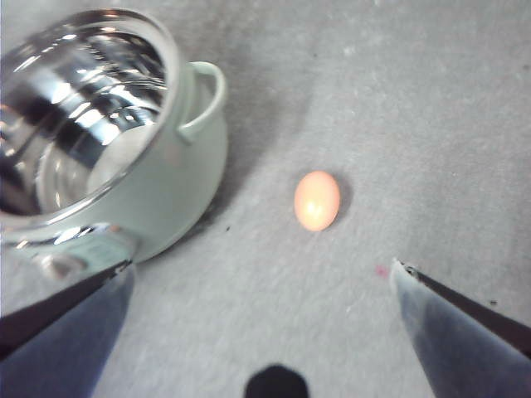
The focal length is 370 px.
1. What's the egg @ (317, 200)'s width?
4 centimetres
